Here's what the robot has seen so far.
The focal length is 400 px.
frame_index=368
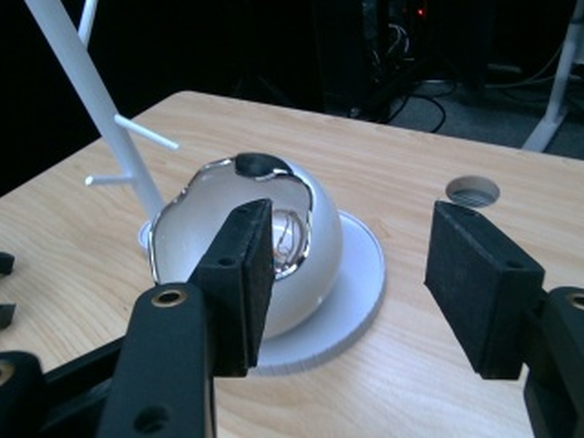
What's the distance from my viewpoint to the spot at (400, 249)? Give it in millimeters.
341
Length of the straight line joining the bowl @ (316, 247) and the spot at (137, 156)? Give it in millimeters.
201
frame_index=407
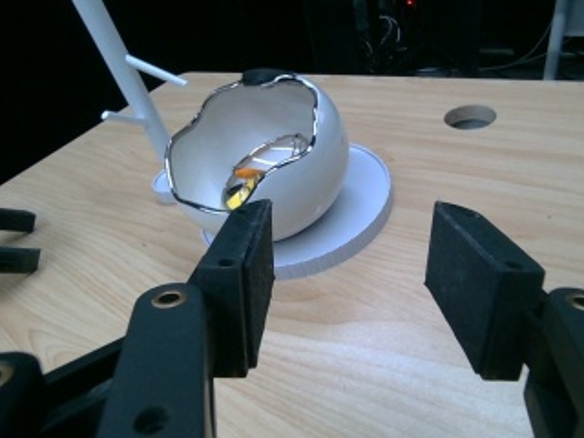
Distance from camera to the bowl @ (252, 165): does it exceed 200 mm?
Yep
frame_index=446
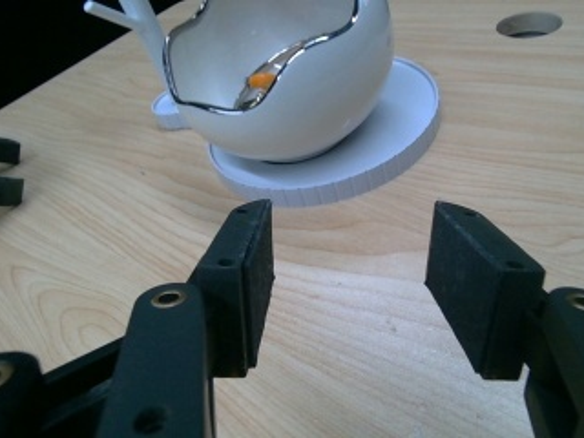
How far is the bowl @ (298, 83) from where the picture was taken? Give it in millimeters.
186
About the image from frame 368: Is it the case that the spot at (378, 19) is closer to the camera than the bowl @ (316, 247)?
Nope
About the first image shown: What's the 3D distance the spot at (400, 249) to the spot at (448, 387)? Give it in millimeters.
125
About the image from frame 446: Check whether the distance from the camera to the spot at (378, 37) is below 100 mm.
Nope
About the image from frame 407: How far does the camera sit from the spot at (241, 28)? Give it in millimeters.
1480
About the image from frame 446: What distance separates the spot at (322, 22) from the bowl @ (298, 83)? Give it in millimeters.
113
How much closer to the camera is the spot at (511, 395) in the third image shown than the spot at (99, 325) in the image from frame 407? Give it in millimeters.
171
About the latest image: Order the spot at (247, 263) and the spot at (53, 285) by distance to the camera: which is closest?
spot at (247, 263)
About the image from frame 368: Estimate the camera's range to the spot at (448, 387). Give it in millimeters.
247
